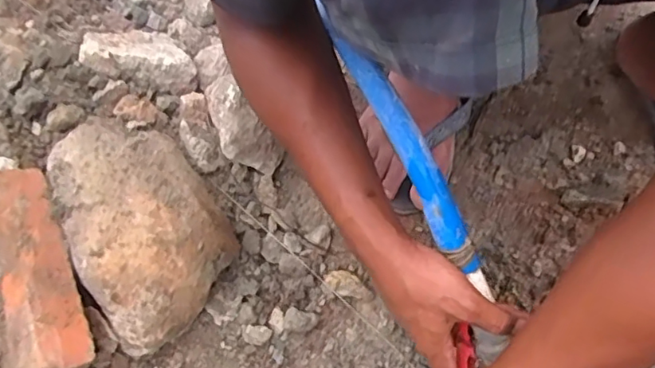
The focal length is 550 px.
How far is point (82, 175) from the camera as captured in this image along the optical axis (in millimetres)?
509

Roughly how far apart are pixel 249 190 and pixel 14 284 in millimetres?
237

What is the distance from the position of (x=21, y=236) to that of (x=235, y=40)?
25.1 centimetres

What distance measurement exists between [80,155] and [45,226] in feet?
0.243

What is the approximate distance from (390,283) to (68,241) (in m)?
0.285

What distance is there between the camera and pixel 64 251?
482mm

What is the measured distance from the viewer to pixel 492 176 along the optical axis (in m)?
0.603

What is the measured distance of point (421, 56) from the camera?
0.268m

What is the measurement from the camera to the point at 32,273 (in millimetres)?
459

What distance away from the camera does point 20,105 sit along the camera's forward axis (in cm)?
52.8

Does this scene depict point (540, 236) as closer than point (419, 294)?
No

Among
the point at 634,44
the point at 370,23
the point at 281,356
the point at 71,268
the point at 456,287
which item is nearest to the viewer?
the point at 370,23

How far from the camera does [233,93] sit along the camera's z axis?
0.564m

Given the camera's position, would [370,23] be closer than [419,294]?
Yes

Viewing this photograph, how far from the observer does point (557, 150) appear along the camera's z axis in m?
0.600

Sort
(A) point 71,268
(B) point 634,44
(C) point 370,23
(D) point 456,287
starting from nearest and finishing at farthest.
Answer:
(C) point 370,23, (D) point 456,287, (A) point 71,268, (B) point 634,44

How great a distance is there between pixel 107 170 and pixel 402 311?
299 mm

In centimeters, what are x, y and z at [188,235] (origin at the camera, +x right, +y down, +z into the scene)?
(-13.0, 4.8, 51.3)

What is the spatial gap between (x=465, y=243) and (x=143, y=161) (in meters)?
0.311

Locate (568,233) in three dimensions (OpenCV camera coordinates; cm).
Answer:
(24.1, 5.0, 55.5)

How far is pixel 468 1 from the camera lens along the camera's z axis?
23.6 cm

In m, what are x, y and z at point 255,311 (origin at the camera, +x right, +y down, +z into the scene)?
(-0.073, 0.128, 0.555)

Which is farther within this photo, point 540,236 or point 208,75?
point 208,75
